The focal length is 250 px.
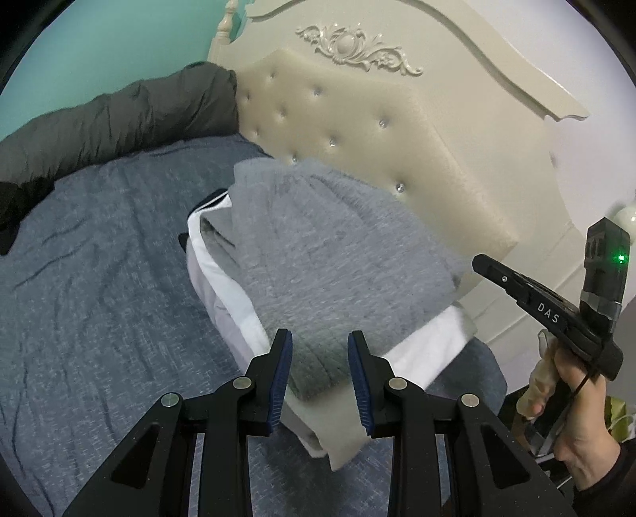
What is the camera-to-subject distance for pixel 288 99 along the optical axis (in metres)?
0.521

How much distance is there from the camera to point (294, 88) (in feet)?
1.619

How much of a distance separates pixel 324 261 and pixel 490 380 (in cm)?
43.9

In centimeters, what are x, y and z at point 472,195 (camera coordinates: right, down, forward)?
(27.0, -13.8, 36.1)

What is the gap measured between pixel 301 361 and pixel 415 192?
401mm

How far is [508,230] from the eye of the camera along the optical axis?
1.126 ft

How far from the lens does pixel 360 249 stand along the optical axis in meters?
0.216

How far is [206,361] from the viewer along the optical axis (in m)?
0.303

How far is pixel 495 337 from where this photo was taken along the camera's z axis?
42.4 cm

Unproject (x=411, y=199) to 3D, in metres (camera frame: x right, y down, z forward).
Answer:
(0.181, -0.144, 0.444)

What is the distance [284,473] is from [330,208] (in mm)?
310

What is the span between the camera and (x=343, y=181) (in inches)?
10.29

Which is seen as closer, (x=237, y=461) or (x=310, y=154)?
(x=237, y=461)

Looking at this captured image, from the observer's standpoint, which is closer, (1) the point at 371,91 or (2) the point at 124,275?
(2) the point at 124,275

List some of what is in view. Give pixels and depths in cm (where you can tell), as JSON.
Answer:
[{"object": "cream tufted headboard", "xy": [378, 139], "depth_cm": 43.2}, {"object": "rolled dark grey duvet", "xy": [119, 115]}, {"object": "blue-grey bedspread", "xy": [99, 259]}, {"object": "folded grey knit sweater", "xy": [318, 254], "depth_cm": 20.5}, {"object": "white garment", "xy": [233, 302], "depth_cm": 20.6}]

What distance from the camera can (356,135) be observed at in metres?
0.459

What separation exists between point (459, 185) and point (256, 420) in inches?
17.79

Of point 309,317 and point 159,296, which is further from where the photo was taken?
point 159,296
